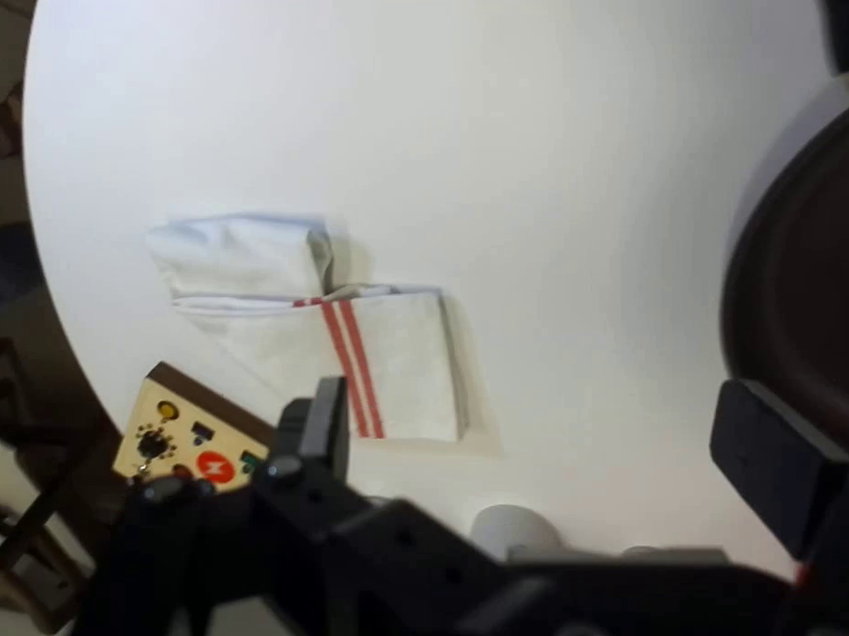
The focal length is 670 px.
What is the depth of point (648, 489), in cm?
57.0
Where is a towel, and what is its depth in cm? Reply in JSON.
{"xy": [363, 333], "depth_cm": 55.5}
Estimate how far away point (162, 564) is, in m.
0.092
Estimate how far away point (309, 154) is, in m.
0.509
